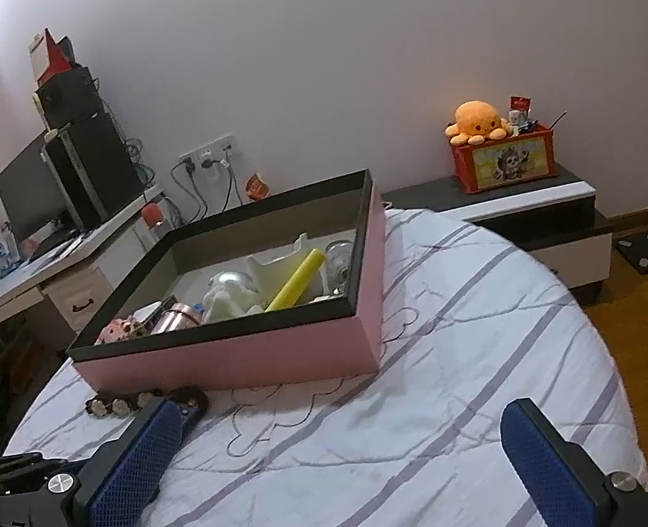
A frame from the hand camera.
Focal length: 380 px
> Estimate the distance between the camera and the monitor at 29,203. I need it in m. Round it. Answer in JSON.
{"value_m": 1.34}
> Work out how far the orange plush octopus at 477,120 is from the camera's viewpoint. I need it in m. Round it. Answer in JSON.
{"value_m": 1.03}
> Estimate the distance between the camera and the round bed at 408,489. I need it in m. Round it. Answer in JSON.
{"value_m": 0.15}
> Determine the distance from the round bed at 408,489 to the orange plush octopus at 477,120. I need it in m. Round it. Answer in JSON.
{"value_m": 1.12}
